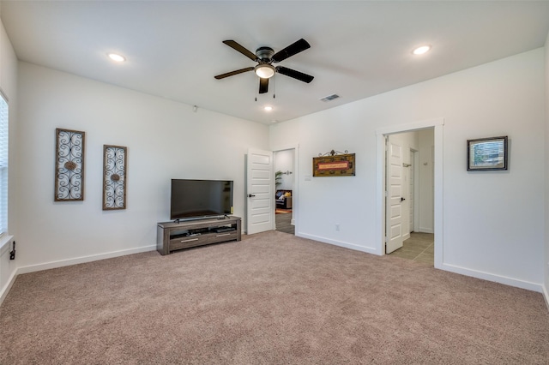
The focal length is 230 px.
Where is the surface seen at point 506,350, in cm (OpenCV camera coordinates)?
(167, 121, 167)

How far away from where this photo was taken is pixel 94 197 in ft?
11.4

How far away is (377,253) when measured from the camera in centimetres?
388

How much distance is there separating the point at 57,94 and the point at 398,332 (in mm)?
4878

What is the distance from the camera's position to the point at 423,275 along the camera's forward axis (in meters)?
3.01

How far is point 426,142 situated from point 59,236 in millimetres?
7572

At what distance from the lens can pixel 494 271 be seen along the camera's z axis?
282 centimetres

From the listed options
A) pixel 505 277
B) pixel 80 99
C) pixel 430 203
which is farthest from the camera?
pixel 430 203

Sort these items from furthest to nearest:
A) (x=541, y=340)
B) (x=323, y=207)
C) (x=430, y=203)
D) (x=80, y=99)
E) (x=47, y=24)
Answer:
1. (x=430, y=203)
2. (x=323, y=207)
3. (x=80, y=99)
4. (x=47, y=24)
5. (x=541, y=340)

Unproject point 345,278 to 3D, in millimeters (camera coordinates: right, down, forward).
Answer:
(893, 1207, 2918)

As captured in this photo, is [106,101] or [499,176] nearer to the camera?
[499,176]

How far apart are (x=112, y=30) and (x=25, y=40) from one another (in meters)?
1.12

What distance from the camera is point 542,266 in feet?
8.34

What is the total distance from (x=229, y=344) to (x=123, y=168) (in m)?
3.25

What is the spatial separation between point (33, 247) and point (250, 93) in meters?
3.72

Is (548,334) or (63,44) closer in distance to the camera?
(548,334)

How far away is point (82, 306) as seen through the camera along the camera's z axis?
2209mm

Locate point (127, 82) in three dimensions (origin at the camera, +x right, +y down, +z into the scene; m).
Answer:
(-2.26, -1.53, 3.55)

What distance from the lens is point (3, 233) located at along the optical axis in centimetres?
251

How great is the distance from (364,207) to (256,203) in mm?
2459

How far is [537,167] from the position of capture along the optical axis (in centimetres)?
257

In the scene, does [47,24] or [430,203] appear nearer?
[47,24]

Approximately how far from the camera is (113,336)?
1782 millimetres
